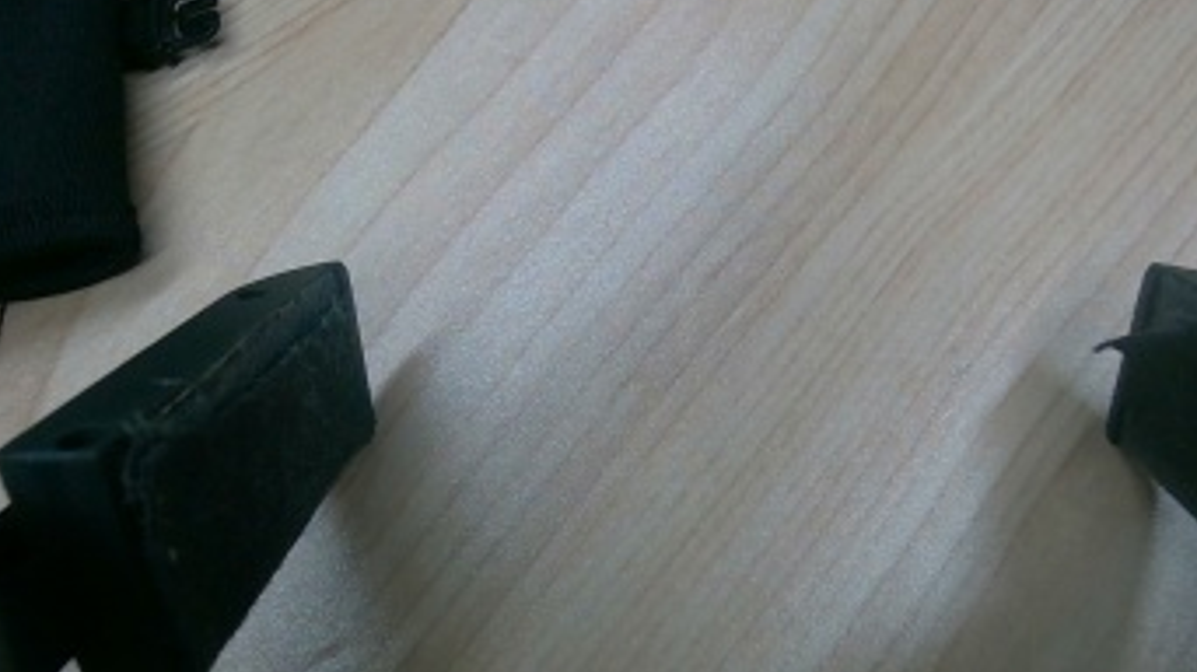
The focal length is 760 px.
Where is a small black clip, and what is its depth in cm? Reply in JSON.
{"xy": [173, 19], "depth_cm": 11.5}
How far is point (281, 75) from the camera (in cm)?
11.6
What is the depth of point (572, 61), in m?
0.117
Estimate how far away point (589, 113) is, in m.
0.113
